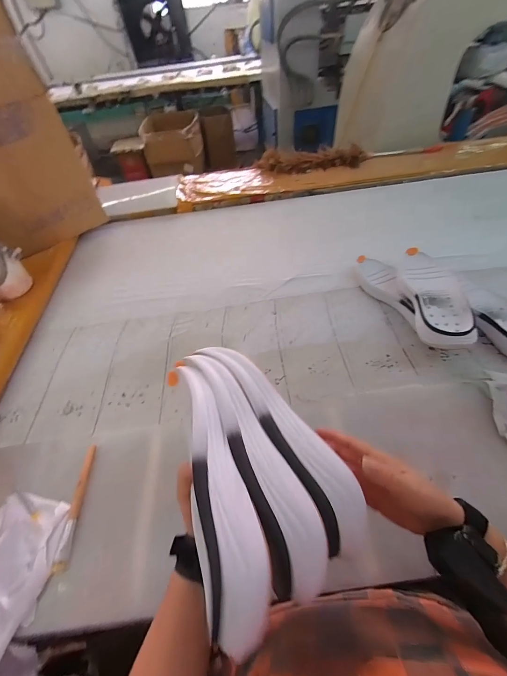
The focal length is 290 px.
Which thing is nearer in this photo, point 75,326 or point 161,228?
point 75,326

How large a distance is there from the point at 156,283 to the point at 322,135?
174.0 centimetres

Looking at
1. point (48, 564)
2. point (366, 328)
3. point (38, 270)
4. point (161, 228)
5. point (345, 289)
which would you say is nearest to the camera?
point (48, 564)

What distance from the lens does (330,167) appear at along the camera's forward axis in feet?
3.58

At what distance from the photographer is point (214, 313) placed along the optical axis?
29.27 inches

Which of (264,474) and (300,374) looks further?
(300,374)

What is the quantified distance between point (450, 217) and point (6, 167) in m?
1.23

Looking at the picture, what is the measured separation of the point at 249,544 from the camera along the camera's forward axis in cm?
23.3

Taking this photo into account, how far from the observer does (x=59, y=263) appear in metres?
0.89

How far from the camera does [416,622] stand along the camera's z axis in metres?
0.28

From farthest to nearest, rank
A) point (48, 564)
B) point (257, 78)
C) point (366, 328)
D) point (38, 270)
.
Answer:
point (257, 78)
point (38, 270)
point (366, 328)
point (48, 564)

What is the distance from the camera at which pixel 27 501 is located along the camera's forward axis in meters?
0.47

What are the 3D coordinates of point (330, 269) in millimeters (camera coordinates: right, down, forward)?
(207, -184, 776)

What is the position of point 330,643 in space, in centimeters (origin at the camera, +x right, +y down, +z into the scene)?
(6.9, 27.3, 27.0)

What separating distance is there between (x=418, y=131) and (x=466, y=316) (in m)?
0.89

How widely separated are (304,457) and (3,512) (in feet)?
1.57

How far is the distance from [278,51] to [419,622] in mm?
2428

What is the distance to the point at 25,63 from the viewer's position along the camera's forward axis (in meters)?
0.66

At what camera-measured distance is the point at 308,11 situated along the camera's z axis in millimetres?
1550

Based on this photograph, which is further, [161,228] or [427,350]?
[161,228]

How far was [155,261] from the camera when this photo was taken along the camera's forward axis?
95.6 cm

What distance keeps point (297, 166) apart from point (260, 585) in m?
1.22

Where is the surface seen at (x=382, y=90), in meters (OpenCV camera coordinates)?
(0.488, -0.932, 1.073)
